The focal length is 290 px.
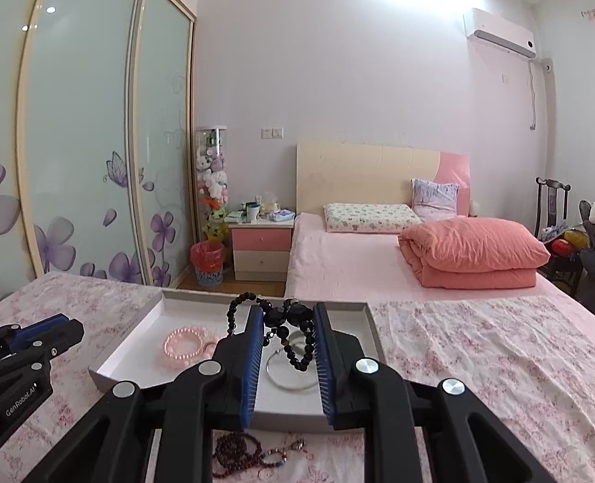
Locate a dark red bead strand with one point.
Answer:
(238, 450)

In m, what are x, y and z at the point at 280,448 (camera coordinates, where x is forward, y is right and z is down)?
(0.210, -0.014, 0.188)

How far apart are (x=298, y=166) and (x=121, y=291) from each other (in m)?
1.84

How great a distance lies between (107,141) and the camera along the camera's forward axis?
117.4 centimetres

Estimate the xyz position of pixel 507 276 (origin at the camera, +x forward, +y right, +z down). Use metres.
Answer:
(1.034, 0.954, 0.157)

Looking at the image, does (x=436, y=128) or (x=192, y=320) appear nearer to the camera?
(x=192, y=320)

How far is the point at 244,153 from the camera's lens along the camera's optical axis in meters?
2.21

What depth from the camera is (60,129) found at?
0.82m

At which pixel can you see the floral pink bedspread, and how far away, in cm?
(497, 357), 29.9 cm

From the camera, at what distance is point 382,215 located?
1.89m

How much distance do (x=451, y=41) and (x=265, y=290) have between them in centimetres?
266.5

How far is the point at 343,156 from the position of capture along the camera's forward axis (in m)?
2.13

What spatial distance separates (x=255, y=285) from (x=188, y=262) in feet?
2.12

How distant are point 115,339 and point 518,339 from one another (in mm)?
583

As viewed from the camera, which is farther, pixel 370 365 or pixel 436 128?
pixel 436 128

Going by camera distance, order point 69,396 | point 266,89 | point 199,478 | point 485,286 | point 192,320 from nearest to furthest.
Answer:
1. point 199,478
2. point 69,396
3. point 192,320
4. point 485,286
5. point 266,89

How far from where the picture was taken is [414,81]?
196.1cm

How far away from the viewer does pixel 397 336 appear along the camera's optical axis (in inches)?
14.77

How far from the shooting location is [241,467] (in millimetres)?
185
